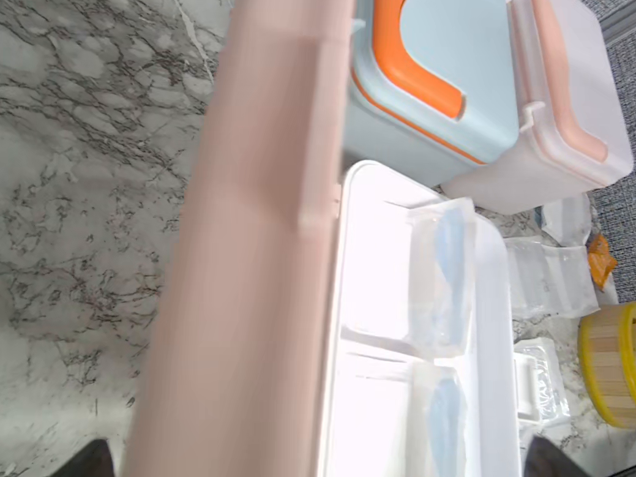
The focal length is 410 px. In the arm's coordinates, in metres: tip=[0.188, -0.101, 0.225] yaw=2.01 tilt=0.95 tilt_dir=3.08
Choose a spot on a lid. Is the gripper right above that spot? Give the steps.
Lid: pixel (568, 100)
Where the gripper would land: (124, 405)
Gap right in the picture ≈ 0.329 m
Gap up in the picture ≈ 0.247 m
Picture right, in the arm's axes = (cos(yaw), sin(yaw)) = (cos(2.01), sin(2.01)) = (-0.425, 0.905)
Picture up, in the arm's axes = (-sin(yaw), cos(yaw)) = (-0.905, -0.425)
Move = gap right × picture right + gap up × picture up = 0.329 × (-0.425, 0.905) + 0.247 × (-0.905, -0.425) = (-0.363, 0.193) m
New position = tip + move = (0.188, -0.101) + (-0.363, 0.193) = (-0.175, 0.092) m
Length of the move = √((-0.363)² + 0.193²) = 0.411 m
Lined up (within 0.02 m)? 0.411 ≥ 0.02, so no
